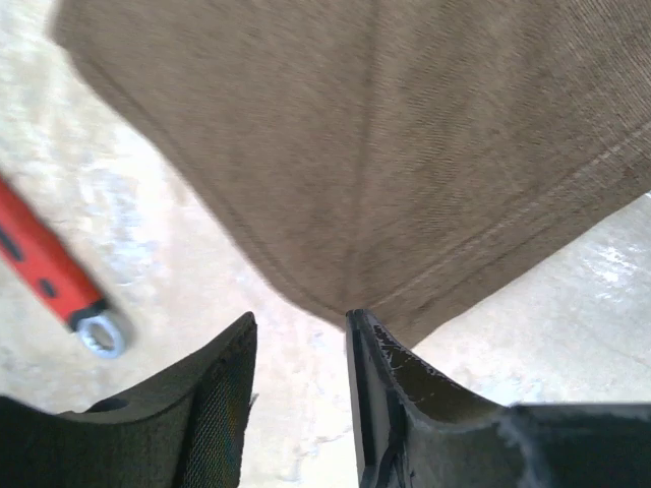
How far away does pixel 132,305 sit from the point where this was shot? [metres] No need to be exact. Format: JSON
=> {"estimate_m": 0.26}
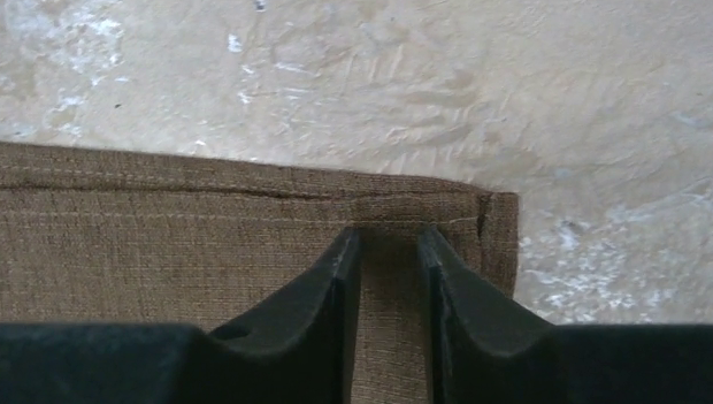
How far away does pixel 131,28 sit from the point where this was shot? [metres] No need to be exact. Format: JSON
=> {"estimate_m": 0.15}
